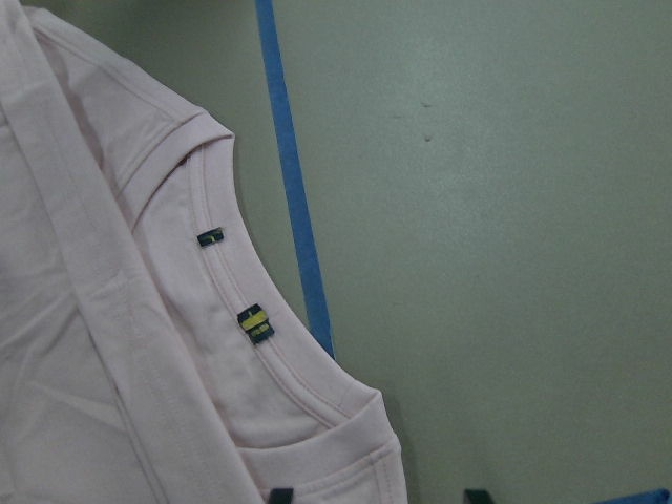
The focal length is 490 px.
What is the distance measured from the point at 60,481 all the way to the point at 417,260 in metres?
0.19

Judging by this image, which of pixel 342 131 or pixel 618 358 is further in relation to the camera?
pixel 342 131

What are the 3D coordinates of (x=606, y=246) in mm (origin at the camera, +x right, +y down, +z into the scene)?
(131, -2, 236)

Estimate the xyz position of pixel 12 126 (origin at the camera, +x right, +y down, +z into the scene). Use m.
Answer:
(-0.181, -0.069, 0.270)

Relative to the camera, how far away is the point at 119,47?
28.6cm

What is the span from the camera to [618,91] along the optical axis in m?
0.27

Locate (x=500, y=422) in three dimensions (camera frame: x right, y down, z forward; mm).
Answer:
(71, 75, 210)

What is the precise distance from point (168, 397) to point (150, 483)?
0.04 m

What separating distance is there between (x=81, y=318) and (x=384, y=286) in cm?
14.6

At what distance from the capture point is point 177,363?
0.721 feet

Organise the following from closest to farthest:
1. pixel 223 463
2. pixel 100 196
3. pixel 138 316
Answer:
pixel 223 463, pixel 138 316, pixel 100 196

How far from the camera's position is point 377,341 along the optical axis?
224mm

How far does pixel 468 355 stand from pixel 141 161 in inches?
7.63

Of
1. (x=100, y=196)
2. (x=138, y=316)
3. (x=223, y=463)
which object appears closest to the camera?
(x=223, y=463)

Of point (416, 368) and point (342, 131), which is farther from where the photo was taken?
point (342, 131)

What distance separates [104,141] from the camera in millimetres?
265

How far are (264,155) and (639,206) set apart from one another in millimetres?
193

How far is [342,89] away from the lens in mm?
271

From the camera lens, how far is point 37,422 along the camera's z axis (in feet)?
0.71

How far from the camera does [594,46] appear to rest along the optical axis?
275 millimetres

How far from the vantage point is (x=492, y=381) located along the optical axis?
0.22 meters

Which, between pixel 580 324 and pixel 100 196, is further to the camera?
pixel 100 196
